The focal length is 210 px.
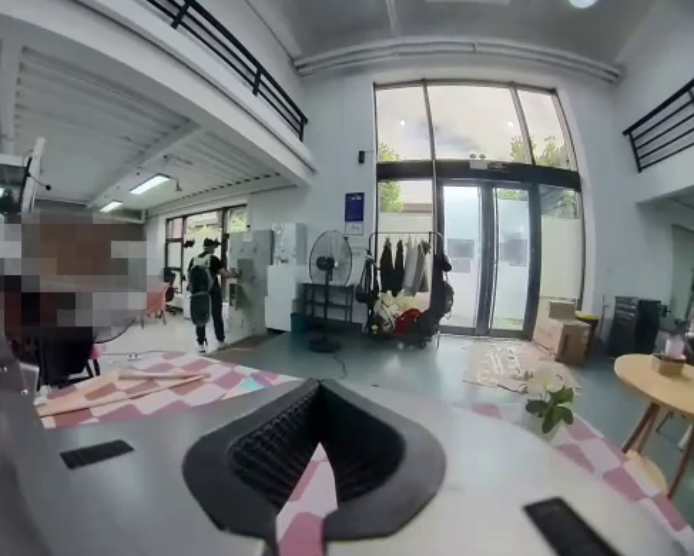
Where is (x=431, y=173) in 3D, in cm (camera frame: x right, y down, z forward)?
(135.0, -163.6, 311.7)

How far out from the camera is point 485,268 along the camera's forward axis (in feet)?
9.93

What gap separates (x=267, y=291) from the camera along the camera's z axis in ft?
10.23

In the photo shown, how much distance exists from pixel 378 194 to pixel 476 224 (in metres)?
1.61

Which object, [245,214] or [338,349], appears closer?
[338,349]

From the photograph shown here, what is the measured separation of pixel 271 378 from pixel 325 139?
3799mm

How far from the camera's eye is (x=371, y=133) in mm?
3083

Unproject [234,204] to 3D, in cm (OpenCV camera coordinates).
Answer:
(-231.8, -154.2, 395.7)

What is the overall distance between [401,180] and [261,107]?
229.3cm

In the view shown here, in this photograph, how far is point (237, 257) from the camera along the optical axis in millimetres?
3309

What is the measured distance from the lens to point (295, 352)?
2.38 m

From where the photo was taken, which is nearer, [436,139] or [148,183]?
[148,183]

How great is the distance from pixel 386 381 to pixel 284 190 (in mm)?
3299

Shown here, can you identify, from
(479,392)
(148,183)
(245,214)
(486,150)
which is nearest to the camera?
(479,392)

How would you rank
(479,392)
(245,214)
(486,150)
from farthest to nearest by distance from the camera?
1. (245,214)
2. (486,150)
3. (479,392)

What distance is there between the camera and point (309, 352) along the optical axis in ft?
7.88

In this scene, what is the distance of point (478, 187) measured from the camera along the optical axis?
2994 mm

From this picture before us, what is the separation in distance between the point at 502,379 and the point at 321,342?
6.734 ft

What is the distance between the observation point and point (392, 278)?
2.94 metres

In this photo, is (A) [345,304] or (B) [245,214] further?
(B) [245,214]

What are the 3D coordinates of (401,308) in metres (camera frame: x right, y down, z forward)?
(0.798, 0.449, 3.122)

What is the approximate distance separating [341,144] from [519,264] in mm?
3382

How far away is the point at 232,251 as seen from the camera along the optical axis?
3328 mm
